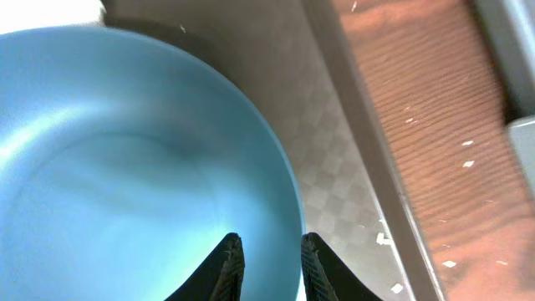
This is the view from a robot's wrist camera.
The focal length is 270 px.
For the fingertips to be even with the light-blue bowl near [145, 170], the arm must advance 7.1 cm.
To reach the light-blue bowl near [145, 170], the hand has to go left.
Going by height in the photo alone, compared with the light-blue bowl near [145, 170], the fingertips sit lower.
